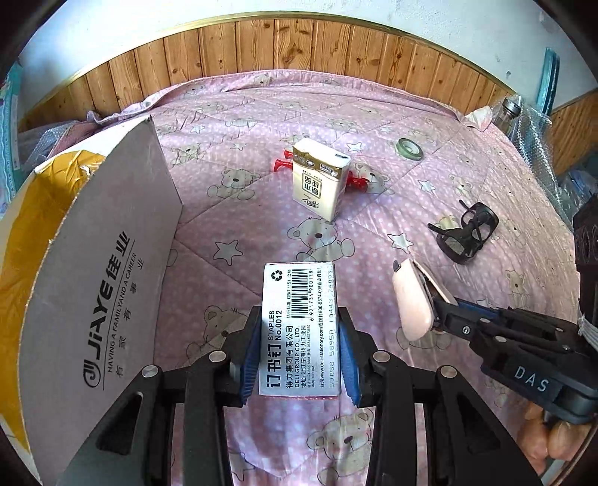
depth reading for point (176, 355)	6.1 inches
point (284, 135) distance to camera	13.1 inches
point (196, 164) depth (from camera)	11.4 inches
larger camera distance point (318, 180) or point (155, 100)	point (155, 100)
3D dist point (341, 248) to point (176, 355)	7.0 inches
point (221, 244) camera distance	8.5 inches
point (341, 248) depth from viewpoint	8.7 inches
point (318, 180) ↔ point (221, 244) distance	4.4 inches
